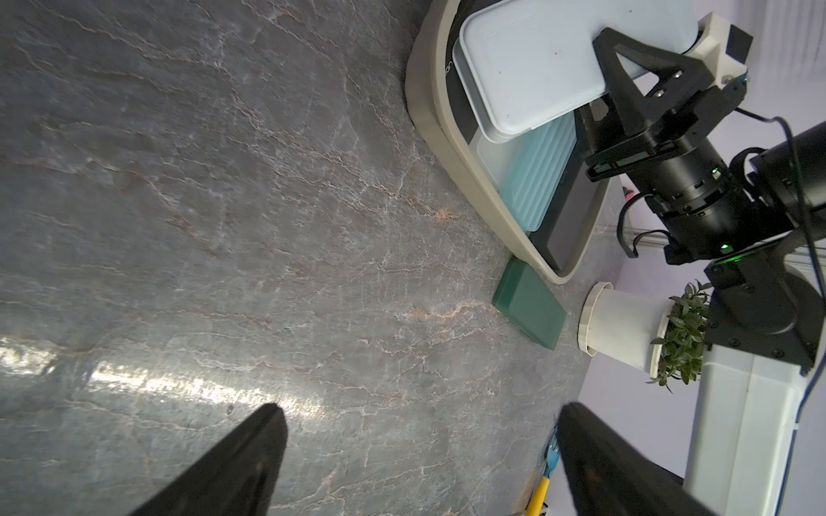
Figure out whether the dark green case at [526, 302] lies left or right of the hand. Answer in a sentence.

From the hand's current position, the dark green case at [526, 302] is to the right.

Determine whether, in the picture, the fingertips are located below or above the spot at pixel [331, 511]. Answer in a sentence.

The fingertips appear above the spot at pixel [331, 511] in the picture.

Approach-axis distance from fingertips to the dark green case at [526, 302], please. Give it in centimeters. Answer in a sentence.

For the fingertips to be even with the dark green case at [526, 302], the arm must advance 26.8 cm.

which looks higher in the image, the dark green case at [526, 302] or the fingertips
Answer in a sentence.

In the image, the dark green case at [526, 302] appears higher than the fingertips.

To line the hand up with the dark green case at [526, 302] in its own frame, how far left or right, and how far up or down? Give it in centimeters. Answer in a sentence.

The gripper should go 15.3 cm to the right and 14.8 cm down.

